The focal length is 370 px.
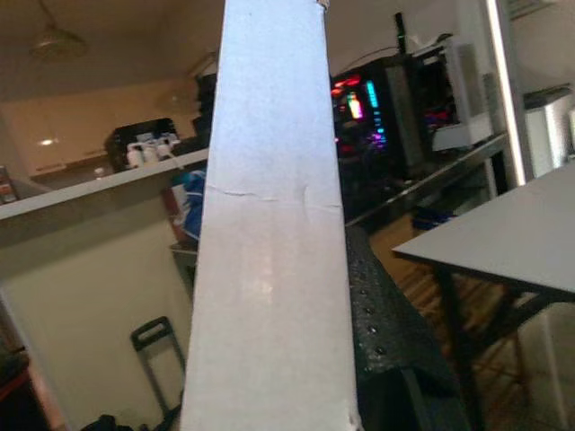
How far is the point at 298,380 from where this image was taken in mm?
59

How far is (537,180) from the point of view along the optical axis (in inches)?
33.93

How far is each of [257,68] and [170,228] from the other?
4.317 ft

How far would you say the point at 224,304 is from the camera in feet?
0.199

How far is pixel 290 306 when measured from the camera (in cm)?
6.0

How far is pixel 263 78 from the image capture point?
0.241 feet

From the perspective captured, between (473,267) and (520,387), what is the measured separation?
79.5 cm

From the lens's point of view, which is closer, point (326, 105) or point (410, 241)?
point (326, 105)

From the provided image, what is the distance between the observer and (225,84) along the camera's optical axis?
73 millimetres

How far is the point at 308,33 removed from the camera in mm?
79

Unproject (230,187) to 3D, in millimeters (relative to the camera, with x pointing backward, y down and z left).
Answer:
(-65, -4, 11)

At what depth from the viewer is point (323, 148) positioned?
0.224 feet

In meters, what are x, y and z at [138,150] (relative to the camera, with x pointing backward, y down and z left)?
(-1.355, -0.223, 0.562)

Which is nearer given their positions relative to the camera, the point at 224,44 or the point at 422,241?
the point at 224,44

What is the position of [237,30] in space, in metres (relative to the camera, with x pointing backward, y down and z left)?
(-0.078, -0.038, 0.011)

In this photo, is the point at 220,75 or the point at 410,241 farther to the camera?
the point at 410,241

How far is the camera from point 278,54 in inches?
3.00

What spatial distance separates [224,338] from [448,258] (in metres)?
0.614
